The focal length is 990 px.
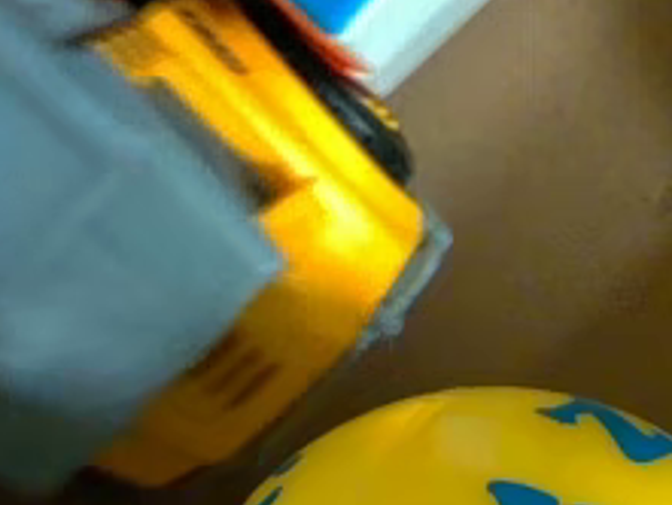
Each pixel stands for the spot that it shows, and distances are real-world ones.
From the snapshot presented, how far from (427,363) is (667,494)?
9.2 centimetres

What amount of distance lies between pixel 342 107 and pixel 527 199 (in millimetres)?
58

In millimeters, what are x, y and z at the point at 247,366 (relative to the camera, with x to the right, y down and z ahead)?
(-9, 13, 111)

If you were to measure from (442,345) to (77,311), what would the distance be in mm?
84

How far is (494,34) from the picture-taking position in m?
0.15

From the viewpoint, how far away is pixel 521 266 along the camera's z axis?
16.2 cm

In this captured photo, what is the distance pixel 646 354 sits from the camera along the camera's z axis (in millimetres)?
164

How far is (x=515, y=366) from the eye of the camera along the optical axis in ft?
0.55

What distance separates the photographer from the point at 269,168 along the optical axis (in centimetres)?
10.3

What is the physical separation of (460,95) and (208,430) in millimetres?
70

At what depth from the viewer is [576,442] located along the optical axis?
0.08m

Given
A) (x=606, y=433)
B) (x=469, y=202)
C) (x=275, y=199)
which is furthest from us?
(x=469, y=202)

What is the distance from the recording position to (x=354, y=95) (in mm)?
112

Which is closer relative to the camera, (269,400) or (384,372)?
(269,400)

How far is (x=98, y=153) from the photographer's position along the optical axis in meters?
0.09

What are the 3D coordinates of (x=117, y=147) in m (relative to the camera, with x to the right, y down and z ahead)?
(-0.018, -0.009, 0.088)

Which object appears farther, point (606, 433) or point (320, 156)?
point (320, 156)

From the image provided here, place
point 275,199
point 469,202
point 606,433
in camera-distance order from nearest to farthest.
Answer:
point 606,433 → point 275,199 → point 469,202

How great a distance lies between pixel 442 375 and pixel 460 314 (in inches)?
0.44

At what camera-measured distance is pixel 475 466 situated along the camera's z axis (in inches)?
3.01

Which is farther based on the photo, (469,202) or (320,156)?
(469,202)

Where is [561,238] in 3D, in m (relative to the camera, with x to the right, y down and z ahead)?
(0.037, -0.002, 0.161)
